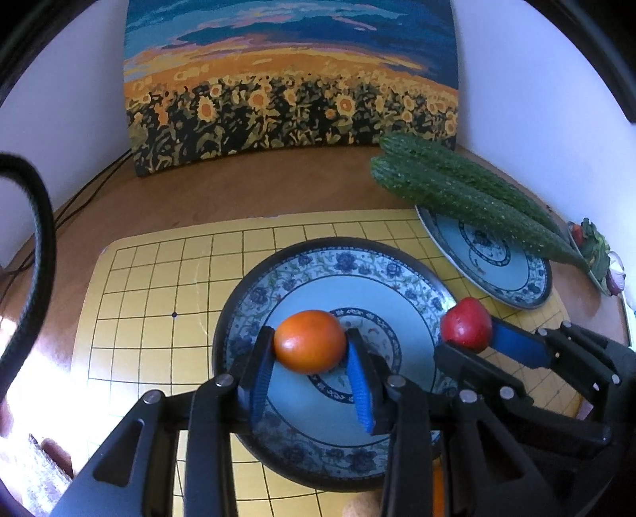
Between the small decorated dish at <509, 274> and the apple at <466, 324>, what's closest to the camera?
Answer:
the apple
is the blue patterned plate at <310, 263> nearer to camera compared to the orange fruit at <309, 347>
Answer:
no
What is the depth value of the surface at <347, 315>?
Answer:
0.142 meters
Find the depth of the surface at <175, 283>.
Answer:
0.151 meters
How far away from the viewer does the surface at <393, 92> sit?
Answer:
0.258 meters
